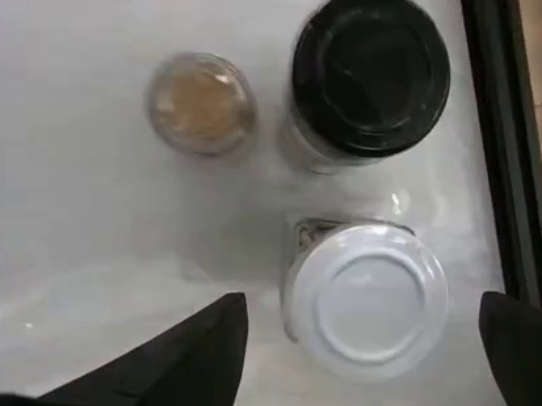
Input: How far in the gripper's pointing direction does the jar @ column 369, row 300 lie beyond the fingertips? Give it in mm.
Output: 8 mm
